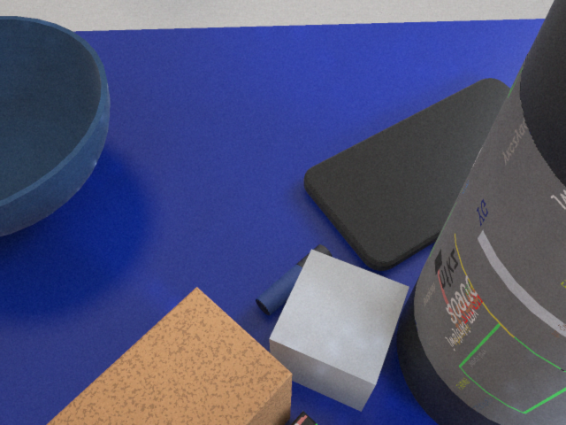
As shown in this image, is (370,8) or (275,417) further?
(370,8)

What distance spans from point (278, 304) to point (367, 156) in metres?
0.10

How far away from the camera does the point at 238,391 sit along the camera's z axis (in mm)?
166

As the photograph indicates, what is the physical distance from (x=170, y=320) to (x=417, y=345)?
100mm

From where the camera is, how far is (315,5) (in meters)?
1.37

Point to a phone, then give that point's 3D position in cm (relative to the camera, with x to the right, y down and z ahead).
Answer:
(406, 175), at (6.9, -2.0, 29.0)

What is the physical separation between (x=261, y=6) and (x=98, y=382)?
1.34m

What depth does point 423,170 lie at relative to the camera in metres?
0.29

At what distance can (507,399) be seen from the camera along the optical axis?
6.69 inches

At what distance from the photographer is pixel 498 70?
13.71 inches

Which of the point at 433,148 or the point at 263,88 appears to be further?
the point at 263,88

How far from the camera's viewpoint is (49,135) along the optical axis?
0.31 metres

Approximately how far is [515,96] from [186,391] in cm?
12.8

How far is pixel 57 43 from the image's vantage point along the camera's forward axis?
0.961ft

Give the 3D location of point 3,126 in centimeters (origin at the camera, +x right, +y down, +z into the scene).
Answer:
(-16.8, -5.2, 31.4)

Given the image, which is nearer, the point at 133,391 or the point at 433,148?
the point at 133,391

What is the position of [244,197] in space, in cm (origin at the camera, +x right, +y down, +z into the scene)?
(-2.2, -0.8, 29.2)

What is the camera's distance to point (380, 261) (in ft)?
0.85
